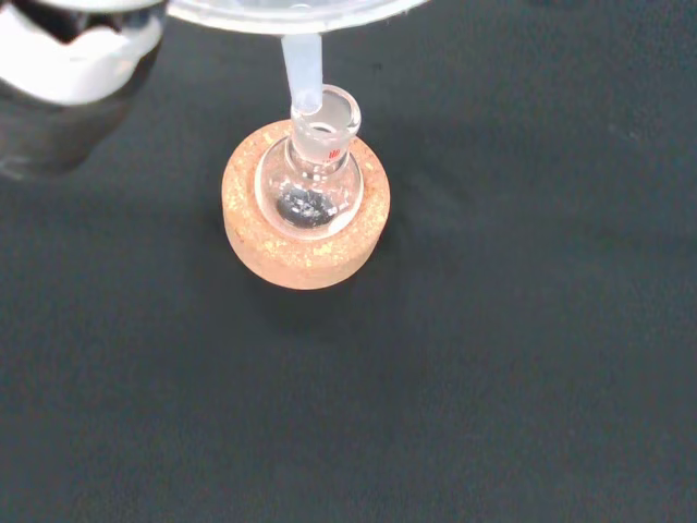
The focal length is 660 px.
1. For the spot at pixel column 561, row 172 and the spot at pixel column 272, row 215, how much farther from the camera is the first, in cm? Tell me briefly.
By about 6.8 cm.
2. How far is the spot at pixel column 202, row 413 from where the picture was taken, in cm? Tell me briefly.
Depth: 29.5 cm.
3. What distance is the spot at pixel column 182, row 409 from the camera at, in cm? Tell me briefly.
That's 29.5 cm.
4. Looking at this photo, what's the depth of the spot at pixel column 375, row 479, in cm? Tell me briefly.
The spot at pixel column 375, row 479 sits about 29.6 cm away.
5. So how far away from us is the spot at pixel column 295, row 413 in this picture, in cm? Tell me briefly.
Depth: 30.1 cm.
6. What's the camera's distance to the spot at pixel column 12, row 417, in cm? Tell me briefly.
Estimated at 28.3 cm.
